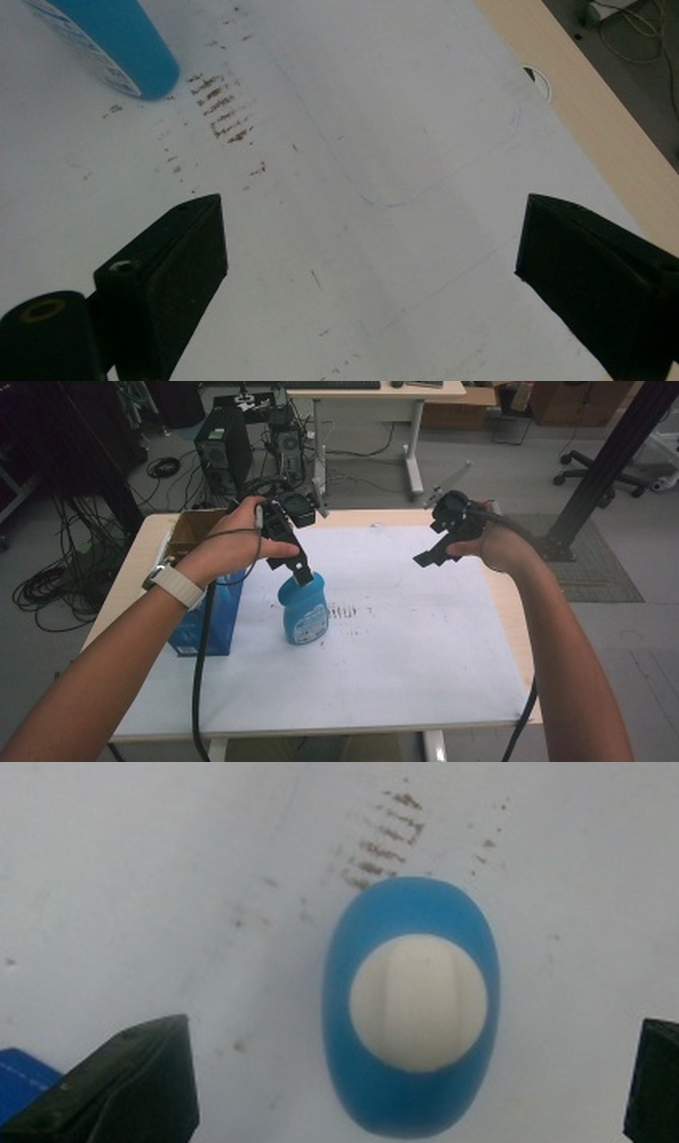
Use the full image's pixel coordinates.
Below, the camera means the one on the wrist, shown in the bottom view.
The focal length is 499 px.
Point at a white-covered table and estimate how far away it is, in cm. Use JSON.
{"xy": [106, 877], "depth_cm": 30.6}
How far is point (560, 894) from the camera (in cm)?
29.6
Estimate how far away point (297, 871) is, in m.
0.301
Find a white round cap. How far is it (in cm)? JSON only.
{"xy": [413, 1008], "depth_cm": 11.1}
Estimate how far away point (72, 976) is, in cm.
31.2
